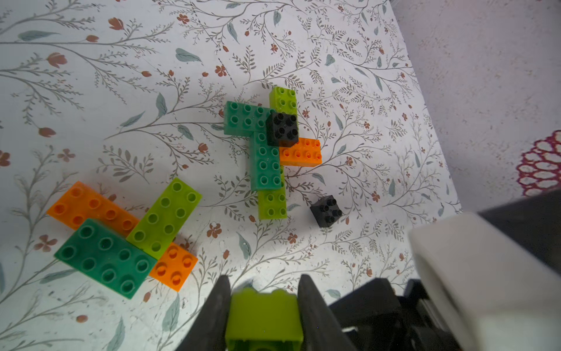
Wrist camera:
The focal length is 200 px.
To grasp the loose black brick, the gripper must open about 3.8 cm.
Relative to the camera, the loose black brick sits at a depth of 27.6 cm.
